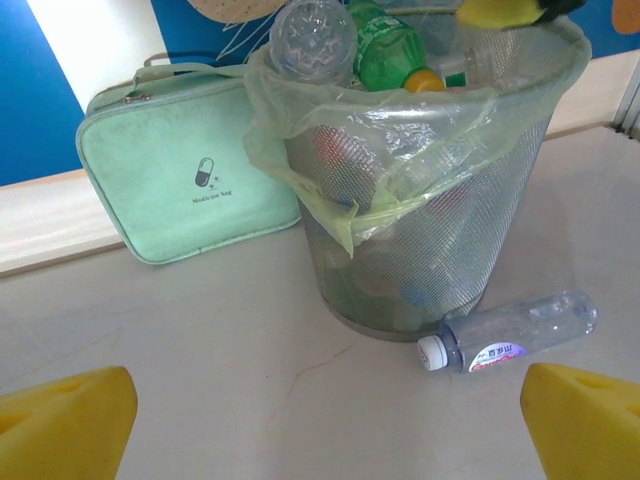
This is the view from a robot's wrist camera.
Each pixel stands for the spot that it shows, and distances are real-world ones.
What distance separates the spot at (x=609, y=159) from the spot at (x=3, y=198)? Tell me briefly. The distance is about 37.4 inches.
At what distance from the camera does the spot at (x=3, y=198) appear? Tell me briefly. About 21.1 inches.
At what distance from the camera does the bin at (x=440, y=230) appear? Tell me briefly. The bin at (x=440, y=230) sits about 13.1 inches away.
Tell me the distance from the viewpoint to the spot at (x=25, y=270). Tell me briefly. 23.6 inches.
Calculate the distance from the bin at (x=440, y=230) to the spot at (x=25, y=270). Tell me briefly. Roughly 24.3 inches.
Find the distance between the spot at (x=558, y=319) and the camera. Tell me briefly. About 15.8 inches from the camera.
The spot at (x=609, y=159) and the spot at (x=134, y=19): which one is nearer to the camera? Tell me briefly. It looks like the spot at (x=134, y=19) is nearer.
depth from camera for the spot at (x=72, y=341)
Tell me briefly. Its depth is about 18.8 inches.
